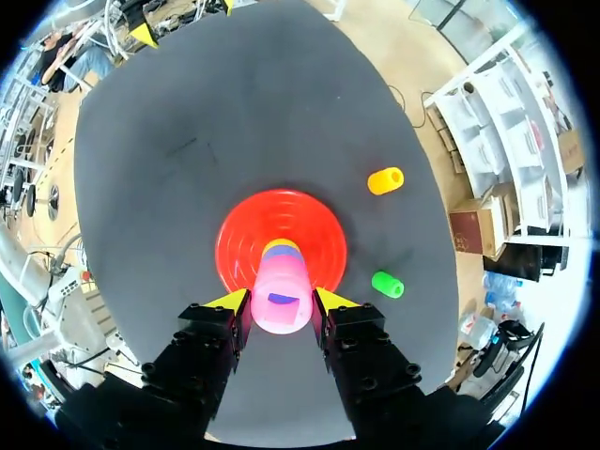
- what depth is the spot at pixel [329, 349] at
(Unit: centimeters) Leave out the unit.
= 8
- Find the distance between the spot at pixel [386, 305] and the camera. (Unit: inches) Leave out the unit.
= 11
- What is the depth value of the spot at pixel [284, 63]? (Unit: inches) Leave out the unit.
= 10
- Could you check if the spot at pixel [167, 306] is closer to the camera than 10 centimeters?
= no
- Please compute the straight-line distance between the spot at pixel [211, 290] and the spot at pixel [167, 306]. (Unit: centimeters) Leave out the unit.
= 9
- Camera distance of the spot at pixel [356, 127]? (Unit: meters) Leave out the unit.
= 0.26
